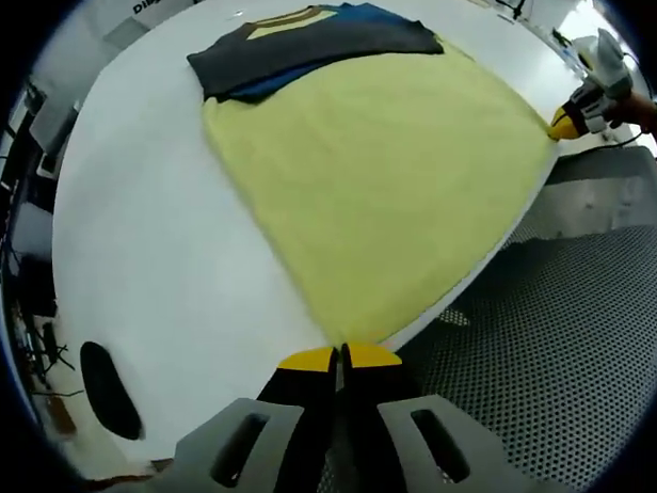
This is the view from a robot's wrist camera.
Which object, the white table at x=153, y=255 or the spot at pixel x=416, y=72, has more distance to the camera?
the spot at pixel x=416, y=72
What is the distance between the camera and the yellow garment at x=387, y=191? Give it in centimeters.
~14 centimeters
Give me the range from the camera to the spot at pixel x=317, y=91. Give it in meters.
~0.16 meters
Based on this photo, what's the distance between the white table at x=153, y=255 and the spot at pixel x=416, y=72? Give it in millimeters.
~302 millimeters
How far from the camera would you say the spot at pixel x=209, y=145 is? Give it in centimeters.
~15 centimeters
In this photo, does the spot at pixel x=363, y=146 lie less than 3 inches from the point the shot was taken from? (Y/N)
N
